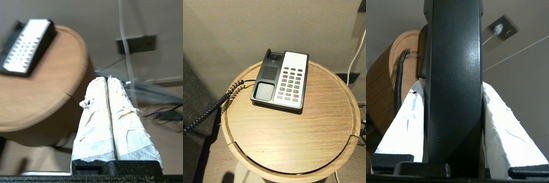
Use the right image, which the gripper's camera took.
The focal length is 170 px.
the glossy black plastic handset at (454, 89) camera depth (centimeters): 9.3
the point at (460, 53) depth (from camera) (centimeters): 9.7
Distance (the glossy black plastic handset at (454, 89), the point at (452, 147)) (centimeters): 3.2
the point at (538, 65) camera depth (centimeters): 101.6
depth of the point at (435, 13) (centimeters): 9.9
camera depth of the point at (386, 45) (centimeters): 73.9
